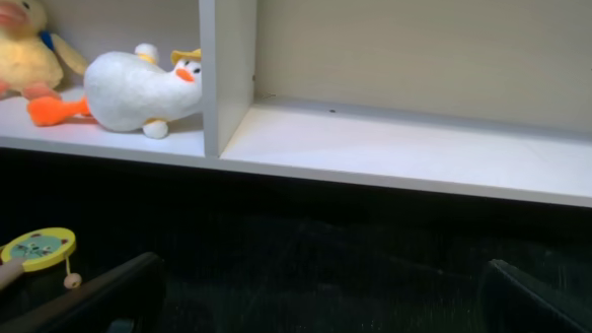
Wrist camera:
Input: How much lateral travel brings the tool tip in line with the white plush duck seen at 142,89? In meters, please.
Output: 0.169 m to the left
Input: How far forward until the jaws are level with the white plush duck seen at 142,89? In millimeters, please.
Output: 219 mm
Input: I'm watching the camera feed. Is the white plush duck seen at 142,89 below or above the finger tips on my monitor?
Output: above
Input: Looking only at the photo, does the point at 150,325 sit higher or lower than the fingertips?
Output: lower
